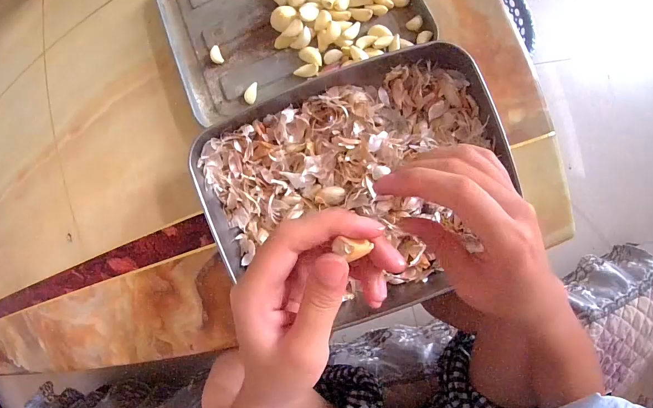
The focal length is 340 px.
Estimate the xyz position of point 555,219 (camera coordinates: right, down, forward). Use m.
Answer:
(0.242, 0.011, 0.299)

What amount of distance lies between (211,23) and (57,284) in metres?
0.374

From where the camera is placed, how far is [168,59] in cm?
30.3

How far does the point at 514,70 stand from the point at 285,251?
29.9 centimetres

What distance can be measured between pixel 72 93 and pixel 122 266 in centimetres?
21.9

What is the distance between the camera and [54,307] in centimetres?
33.5

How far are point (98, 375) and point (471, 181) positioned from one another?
115.3 cm

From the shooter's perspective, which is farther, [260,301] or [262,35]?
[262,35]

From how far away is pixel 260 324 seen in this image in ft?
0.482

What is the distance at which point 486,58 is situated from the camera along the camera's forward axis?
28.8 cm

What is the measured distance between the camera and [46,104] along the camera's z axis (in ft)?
1.023

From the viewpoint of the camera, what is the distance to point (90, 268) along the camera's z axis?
12.88 inches

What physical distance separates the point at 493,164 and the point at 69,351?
1.717ft

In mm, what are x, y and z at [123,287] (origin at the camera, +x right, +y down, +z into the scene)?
(-225, 90, 323)

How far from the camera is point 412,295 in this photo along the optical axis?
11.63 inches

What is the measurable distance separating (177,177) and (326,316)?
234 mm

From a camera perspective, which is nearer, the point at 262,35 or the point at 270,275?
the point at 270,275

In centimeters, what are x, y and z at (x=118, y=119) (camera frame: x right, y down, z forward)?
(-22.0, -9.6, 30.8)

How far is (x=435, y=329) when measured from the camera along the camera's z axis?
592mm

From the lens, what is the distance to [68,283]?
33.3 centimetres
